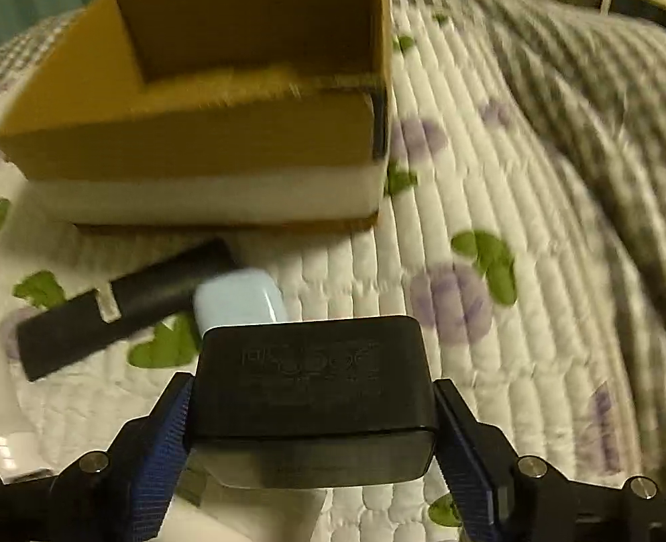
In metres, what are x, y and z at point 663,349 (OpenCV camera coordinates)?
(0.171, 0.040, 0.159)

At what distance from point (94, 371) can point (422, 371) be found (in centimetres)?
19.3

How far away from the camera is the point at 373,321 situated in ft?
0.362

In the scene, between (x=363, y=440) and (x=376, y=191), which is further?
(x=376, y=191)

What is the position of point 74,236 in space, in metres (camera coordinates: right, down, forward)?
(-0.188, -0.025, 0.259)

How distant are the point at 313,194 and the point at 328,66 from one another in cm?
17.0

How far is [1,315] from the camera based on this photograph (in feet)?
0.698

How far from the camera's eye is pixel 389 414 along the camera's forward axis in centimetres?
9.1

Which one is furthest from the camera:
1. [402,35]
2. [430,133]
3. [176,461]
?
[402,35]

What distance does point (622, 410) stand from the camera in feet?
0.509

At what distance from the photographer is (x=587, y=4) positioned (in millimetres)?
1391

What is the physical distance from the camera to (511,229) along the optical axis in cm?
22.3

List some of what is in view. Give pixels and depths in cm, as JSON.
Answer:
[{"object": "black rectangular case", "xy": [314, 393], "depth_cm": 9.6}, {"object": "pale blue case", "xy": [238, 301], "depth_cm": 21.8}, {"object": "black cylinder", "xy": [127, 304], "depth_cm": 21.7}]

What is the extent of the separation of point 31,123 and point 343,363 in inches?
9.47

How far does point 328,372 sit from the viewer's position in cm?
9.9

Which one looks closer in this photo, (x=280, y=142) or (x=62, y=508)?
(x=62, y=508)

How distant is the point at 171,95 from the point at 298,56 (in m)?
0.116

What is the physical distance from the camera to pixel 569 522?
5.4cm
